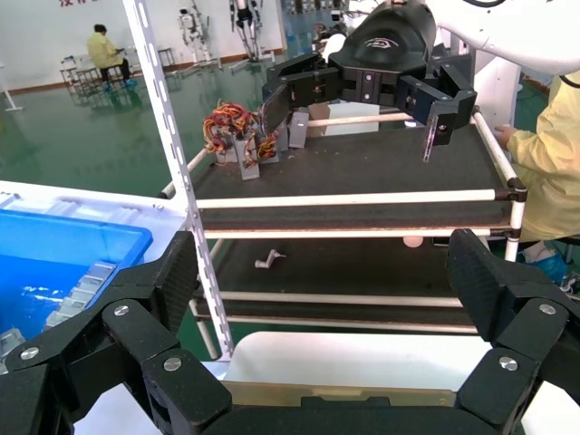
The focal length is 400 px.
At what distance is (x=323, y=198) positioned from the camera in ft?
3.678

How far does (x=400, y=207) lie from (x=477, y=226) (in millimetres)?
222

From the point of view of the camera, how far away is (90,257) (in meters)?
0.546

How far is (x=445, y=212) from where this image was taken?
109.5 cm

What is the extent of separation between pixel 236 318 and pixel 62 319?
0.992 meters

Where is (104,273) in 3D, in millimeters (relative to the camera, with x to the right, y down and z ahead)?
(-245, 74, 523)

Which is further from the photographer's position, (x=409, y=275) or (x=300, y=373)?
(x=409, y=275)

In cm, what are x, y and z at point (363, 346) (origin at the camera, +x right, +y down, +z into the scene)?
(14.9, 26.1, 78.9)

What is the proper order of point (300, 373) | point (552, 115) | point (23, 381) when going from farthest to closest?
point (552, 115)
point (300, 373)
point (23, 381)

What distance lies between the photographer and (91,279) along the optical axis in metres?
0.511

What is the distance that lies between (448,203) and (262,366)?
2.229 ft

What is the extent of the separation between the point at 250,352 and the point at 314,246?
904 mm

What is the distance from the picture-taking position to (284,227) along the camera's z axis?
1.185 metres

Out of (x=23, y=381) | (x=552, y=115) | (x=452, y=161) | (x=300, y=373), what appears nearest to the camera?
(x=23, y=381)

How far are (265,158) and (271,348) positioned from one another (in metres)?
0.884

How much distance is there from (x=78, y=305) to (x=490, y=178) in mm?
1203

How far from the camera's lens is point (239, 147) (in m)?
1.481

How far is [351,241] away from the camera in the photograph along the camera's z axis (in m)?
1.669

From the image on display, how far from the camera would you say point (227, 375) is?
738 millimetres

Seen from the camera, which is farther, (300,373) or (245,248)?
(245,248)

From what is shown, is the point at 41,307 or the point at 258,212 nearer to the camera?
the point at 41,307

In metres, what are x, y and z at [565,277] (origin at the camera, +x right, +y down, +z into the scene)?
(1.230, 0.269, 1.715)

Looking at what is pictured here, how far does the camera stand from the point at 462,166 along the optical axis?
1331 millimetres
